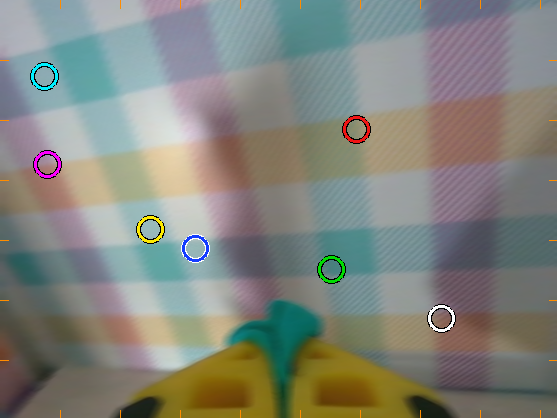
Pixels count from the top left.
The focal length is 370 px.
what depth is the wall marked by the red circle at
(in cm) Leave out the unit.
51.5
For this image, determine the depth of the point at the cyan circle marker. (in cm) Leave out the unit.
57.8
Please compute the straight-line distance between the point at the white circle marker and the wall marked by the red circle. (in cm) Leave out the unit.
35.8
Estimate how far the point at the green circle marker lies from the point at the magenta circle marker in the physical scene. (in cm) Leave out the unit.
53.2
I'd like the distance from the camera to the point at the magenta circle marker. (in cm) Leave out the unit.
65.6
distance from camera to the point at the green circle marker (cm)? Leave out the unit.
62.7
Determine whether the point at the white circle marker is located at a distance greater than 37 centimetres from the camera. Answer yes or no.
yes
